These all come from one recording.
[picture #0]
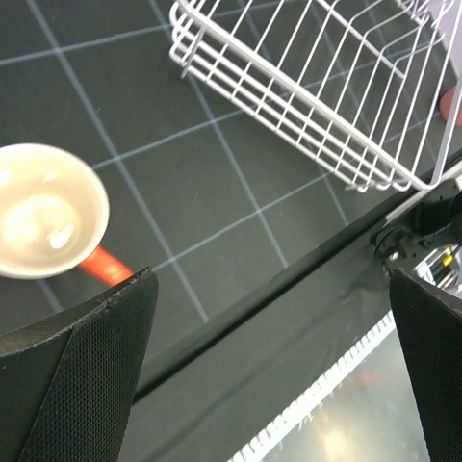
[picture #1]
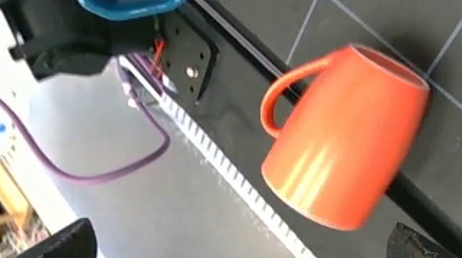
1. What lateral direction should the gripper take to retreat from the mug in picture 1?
left
